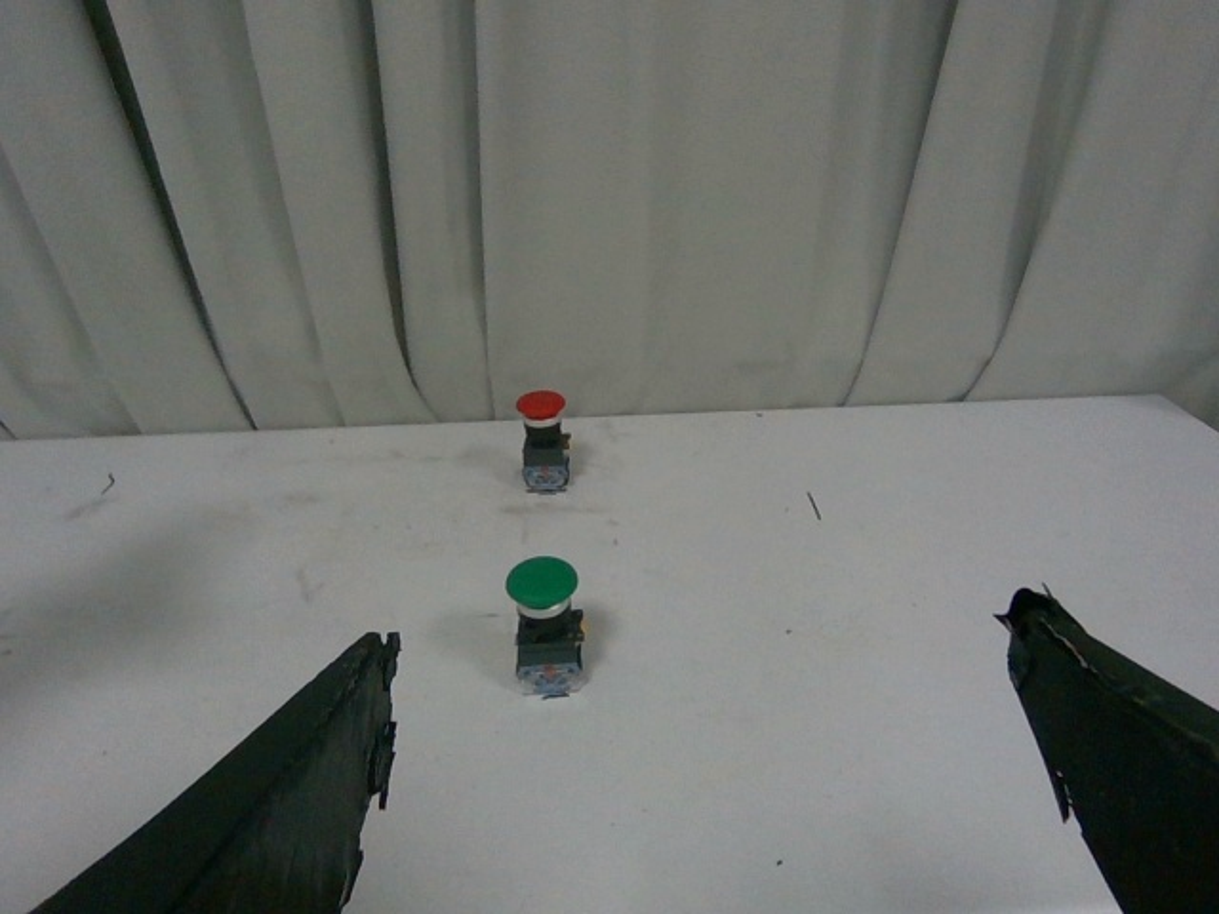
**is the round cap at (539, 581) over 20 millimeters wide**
yes

